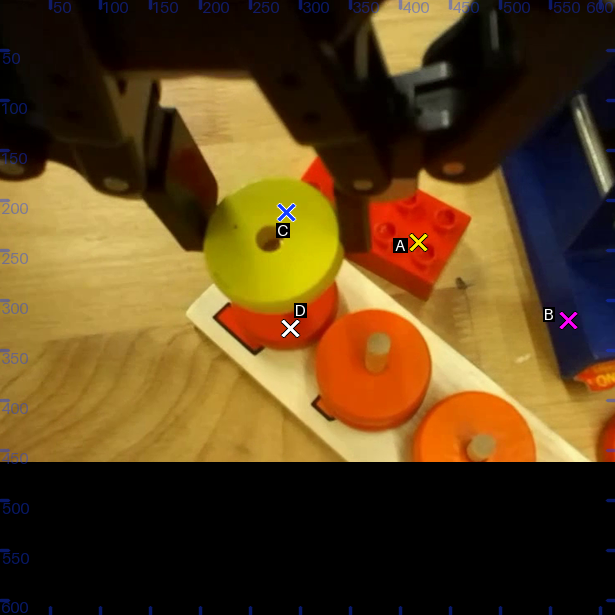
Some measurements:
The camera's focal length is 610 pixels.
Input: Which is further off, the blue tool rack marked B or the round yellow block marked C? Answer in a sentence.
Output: Comparing the round yellow block marked C and the blue tool rack marked B, the more distant object is the blue tool rack.
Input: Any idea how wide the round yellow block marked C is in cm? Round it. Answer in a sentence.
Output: The breadth of the round yellow block marked C is about 4 cm.
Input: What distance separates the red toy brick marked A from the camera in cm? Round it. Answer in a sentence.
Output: The red toy brick marked A has a depth from the camera of 22 cm.
